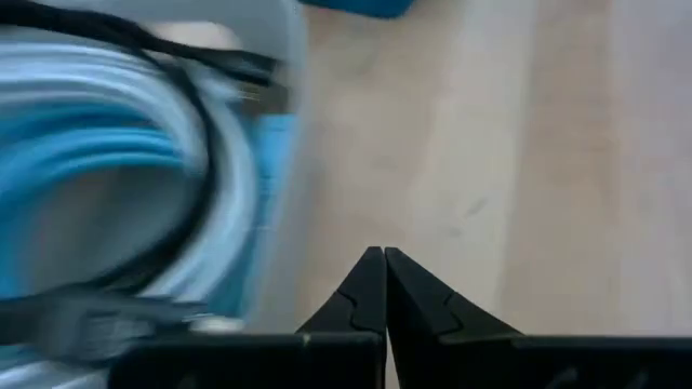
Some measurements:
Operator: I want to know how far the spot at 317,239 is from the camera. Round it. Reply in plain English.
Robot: Judging by eye, the spot at 317,239 is 17 cm from the camera.
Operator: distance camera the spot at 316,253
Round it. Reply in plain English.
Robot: The estimated depth of the spot at 316,253 from the camera is 17 cm.
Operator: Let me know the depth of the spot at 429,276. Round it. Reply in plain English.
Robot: From where the picture was taken, the spot at 429,276 is about 8 cm away.
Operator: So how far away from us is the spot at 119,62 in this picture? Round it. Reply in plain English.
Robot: Judging by eye, the spot at 119,62 is 14 cm from the camera.
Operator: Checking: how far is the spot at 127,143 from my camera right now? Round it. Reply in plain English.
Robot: The scene depth at the spot at 127,143 is 14 cm.
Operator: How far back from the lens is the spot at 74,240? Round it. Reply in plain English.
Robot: The z-distance from the camera to the spot at 74,240 is 17 cm.
